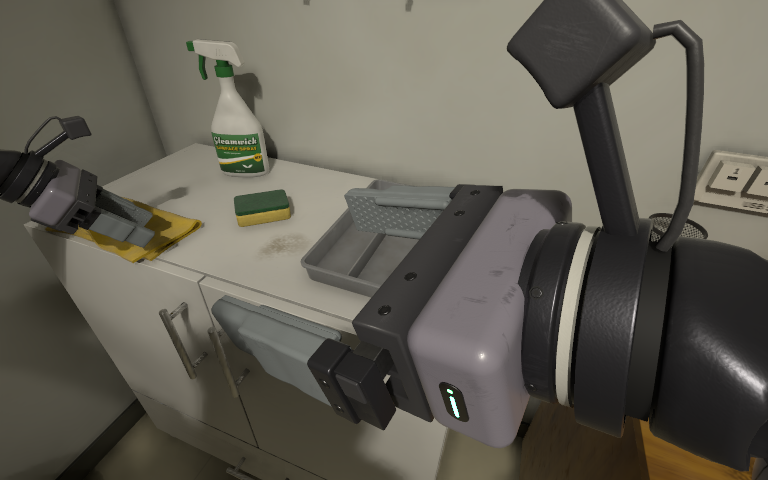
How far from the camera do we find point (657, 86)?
1.899ft

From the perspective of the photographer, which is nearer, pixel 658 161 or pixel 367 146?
pixel 658 161

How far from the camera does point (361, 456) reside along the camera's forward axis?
2.247 ft

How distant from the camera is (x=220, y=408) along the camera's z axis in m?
0.816

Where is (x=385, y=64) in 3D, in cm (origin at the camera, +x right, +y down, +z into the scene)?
(0.3, -33.4, 71.2)

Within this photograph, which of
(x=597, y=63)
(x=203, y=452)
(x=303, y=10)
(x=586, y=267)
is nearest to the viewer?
(x=597, y=63)

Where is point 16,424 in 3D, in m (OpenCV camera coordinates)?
(-0.856, 0.430, 0.872)

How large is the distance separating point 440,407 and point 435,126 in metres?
0.683

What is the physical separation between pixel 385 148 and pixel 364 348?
720 millimetres

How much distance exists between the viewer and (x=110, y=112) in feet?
2.978

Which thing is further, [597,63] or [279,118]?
[279,118]

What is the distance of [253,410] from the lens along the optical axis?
2.473 ft

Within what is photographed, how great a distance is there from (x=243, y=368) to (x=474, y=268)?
64.4 cm

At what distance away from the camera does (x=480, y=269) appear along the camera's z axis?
12.8 centimetres

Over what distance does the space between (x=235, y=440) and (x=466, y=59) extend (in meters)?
0.970

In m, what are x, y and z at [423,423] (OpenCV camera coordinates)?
(0.058, 0.267, 0.545)

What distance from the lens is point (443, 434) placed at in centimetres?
54.2

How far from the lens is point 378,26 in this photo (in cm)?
68.0

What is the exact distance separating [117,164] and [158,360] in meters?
0.515

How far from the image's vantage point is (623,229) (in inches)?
4.19

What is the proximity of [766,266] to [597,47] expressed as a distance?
8.5 cm

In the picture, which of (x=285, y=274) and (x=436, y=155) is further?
(x=436, y=155)

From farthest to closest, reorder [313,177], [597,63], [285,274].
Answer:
[313,177] > [285,274] > [597,63]
